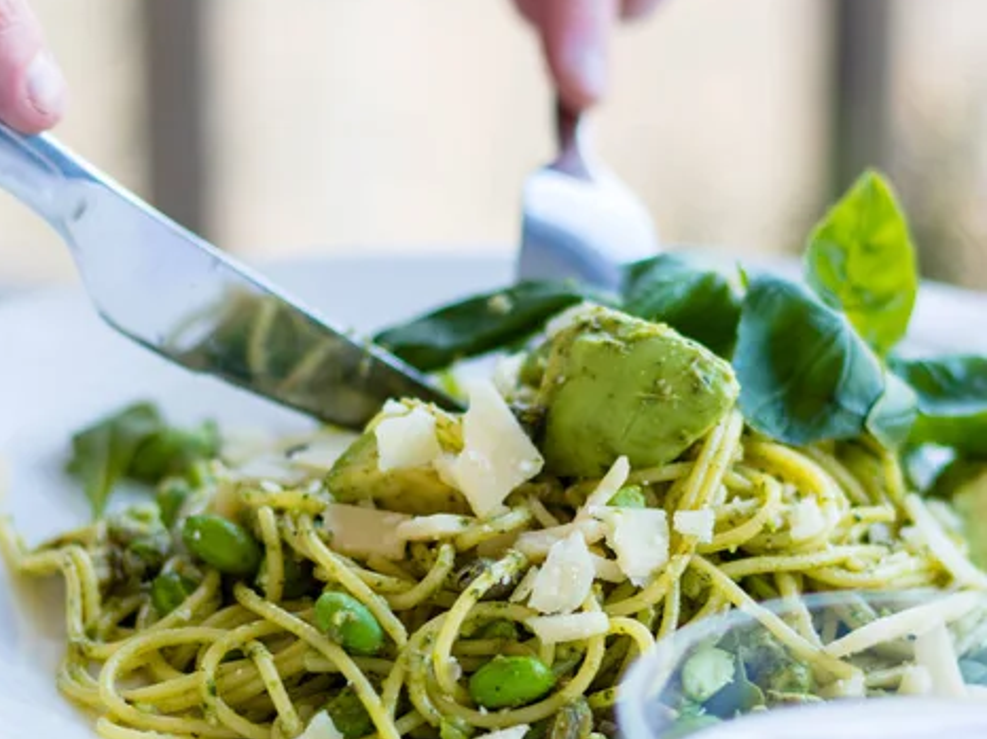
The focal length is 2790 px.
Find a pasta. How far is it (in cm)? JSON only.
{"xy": [464, 598], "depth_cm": 53.4}
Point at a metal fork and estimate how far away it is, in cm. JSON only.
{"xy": [581, 217], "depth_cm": 66.6}
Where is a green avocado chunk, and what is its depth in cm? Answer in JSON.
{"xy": [627, 392], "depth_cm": 53.4}
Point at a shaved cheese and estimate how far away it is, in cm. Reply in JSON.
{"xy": [907, 623], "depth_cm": 50.8}
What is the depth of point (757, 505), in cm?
55.9
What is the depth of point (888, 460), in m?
0.588
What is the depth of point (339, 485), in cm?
55.8
